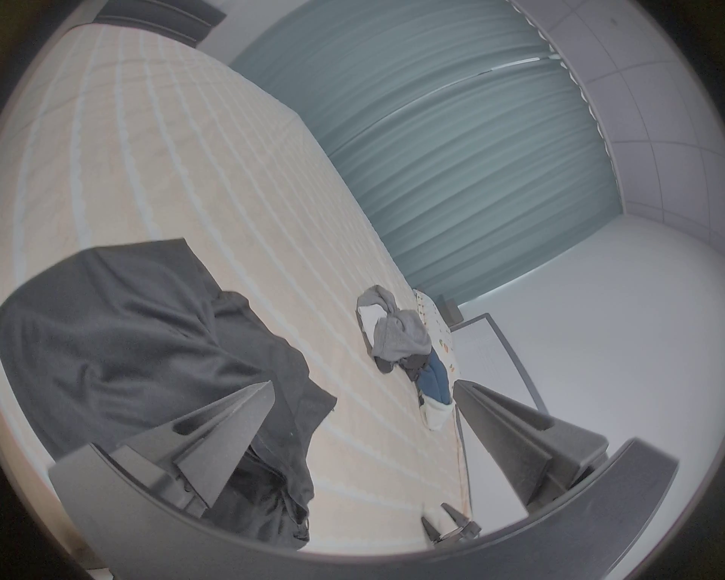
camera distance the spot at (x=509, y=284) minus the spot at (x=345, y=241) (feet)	2.9
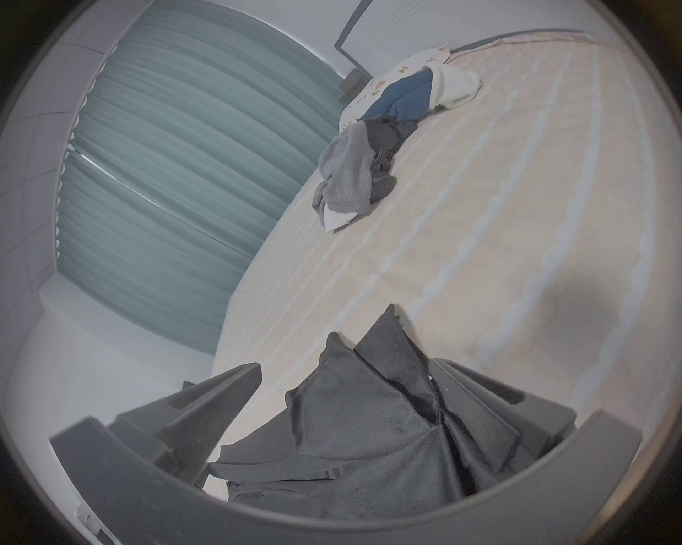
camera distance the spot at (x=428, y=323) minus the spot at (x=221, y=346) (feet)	-2.4
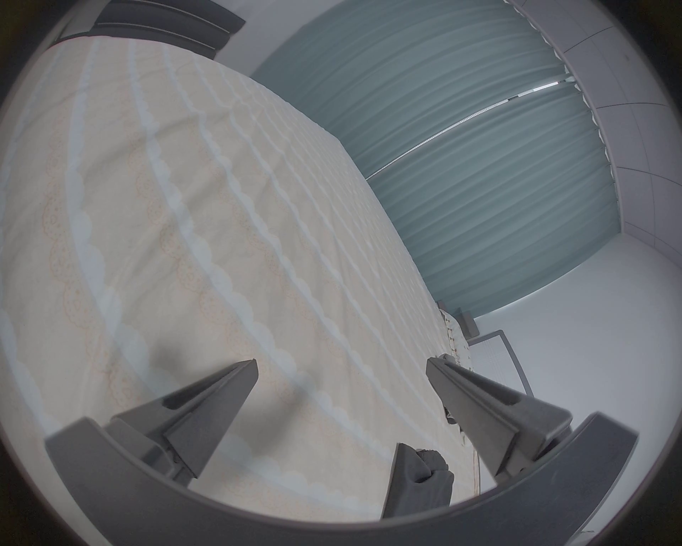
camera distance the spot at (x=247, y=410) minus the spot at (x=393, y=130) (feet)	-3.5
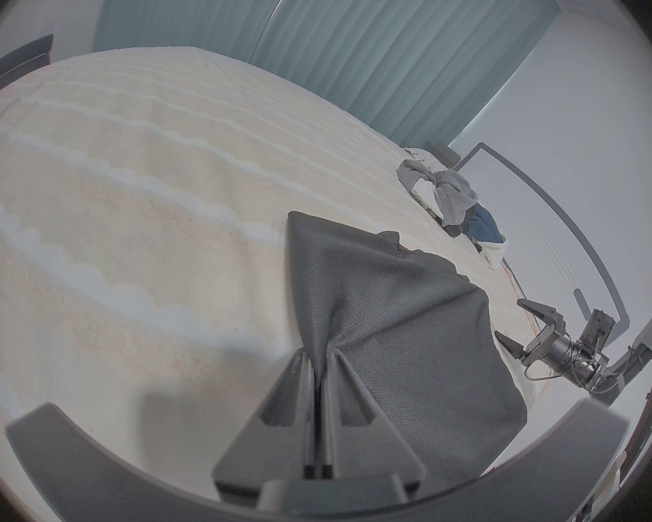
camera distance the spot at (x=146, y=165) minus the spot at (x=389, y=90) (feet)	-3.3
